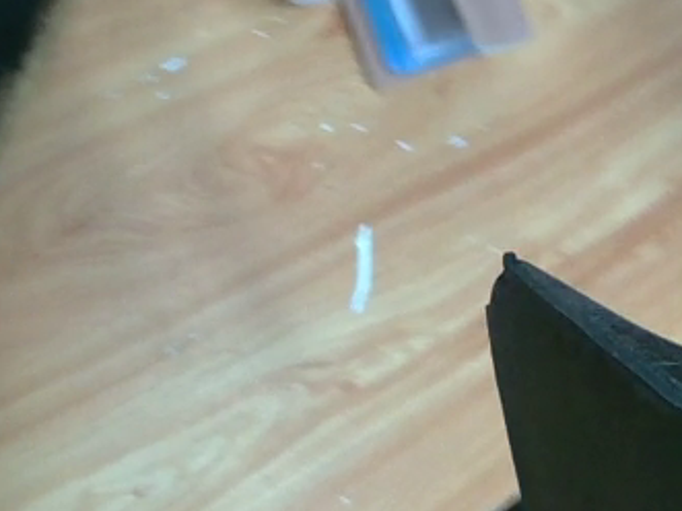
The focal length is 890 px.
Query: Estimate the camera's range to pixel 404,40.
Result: 358 mm
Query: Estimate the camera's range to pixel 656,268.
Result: 423 mm
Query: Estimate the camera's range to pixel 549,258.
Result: 395 mm
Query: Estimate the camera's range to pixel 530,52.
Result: 402 mm
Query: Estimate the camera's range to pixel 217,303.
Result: 322 mm
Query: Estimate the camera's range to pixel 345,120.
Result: 354 mm
